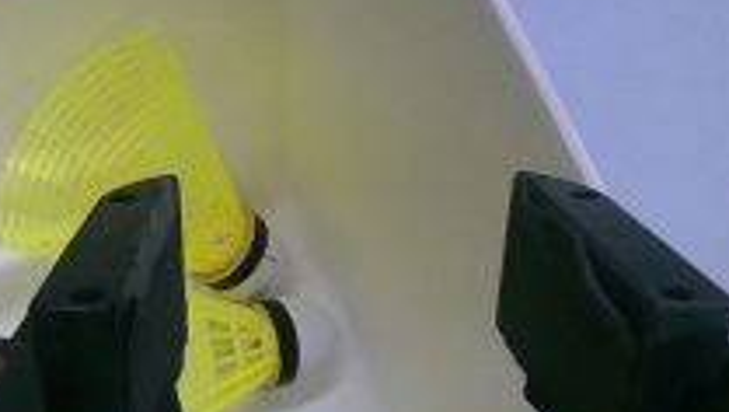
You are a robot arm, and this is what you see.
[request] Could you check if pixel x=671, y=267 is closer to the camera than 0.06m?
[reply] No.
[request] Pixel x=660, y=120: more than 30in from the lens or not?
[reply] No.
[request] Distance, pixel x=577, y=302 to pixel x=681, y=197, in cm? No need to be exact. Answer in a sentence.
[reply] As the crow flies, pixel x=577, y=302 to pixel x=681, y=197 is 22cm.
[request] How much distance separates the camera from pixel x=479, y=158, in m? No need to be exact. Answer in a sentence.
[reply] The range from the camera to pixel x=479, y=158 is 0.14m.
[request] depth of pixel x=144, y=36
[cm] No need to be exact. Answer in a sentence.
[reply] From where the picture was taken, pixel x=144, y=36 is about 20cm away.
